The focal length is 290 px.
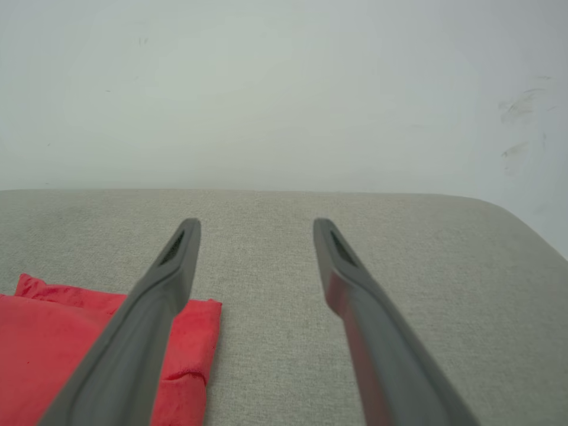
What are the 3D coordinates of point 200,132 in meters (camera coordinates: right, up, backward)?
(-0.189, 0.182, -0.639)

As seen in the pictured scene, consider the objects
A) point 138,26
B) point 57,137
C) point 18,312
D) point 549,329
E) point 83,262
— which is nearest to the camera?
point 18,312

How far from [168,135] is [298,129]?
0.297 meters

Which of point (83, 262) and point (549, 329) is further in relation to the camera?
point (83, 262)

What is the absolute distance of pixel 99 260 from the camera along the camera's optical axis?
34.0cm

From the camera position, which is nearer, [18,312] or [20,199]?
[18,312]

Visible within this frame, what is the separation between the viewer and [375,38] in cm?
54.0

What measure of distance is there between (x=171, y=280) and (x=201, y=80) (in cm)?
60.1

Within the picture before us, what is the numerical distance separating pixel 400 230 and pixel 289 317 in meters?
0.217

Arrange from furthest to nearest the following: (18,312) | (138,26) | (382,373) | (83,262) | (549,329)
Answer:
(138,26), (83,262), (549,329), (18,312), (382,373)

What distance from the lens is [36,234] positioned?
0.387 metres

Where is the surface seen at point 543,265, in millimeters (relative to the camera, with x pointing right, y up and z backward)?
(310, -64, -370)

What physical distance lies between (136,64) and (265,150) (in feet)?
1.069

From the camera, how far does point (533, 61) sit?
0.553m

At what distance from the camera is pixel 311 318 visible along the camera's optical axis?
0.283 meters

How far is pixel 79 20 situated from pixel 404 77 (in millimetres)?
654

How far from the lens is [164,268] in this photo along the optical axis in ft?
0.265

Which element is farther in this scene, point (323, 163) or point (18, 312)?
point (323, 163)

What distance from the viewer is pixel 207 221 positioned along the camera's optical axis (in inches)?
16.52

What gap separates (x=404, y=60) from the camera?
0.558m

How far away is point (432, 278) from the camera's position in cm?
33.7

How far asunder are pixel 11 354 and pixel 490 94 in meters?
0.801

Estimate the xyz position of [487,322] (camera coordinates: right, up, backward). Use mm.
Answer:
(192, -104, -291)
